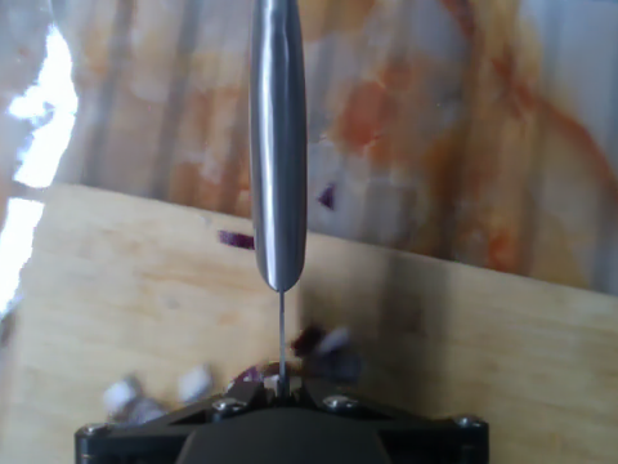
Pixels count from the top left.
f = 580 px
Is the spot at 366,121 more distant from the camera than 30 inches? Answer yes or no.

No.

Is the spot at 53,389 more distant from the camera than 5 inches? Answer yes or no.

Yes.

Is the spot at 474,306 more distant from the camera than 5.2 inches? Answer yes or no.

Yes.

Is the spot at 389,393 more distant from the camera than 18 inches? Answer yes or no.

No.

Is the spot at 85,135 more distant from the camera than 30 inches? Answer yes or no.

No.

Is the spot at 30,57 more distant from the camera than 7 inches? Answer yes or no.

Yes.

